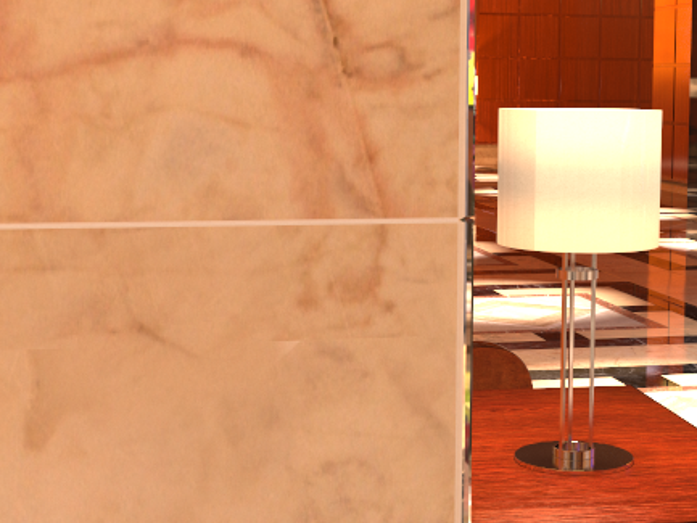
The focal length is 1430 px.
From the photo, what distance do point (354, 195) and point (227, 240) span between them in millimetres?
119

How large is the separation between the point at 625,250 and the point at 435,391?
1553mm

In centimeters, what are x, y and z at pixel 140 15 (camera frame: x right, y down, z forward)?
(-18, -21, 122)

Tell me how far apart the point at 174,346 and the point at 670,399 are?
499cm

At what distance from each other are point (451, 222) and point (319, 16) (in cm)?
22

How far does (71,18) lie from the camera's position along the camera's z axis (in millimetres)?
1214

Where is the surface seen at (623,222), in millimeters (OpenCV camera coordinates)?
(541, -76, 2775)

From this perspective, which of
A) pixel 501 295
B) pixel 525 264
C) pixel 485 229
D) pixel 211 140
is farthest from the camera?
pixel 485 229

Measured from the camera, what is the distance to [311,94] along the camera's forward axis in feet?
4.13

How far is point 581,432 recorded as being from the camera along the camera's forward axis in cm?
323

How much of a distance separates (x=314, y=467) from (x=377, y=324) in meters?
0.14

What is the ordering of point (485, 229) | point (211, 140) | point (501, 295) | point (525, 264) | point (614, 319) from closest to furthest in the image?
point (211, 140) → point (614, 319) → point (501, 295) → point (525, 264) → point (485, 229)

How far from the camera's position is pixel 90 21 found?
3.99 ft

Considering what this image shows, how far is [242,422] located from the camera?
1283mm

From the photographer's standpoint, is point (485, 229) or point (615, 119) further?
point (485, 229)

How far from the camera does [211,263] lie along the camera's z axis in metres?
1.26

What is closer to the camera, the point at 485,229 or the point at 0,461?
the point at 0,461

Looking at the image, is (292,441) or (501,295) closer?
(292,441)

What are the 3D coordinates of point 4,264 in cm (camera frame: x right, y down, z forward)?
(-29, 0, 123)

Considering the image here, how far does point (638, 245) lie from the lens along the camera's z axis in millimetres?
2800

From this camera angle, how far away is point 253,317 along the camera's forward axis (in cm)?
127

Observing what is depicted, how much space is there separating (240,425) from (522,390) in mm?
2461

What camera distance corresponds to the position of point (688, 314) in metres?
8.23
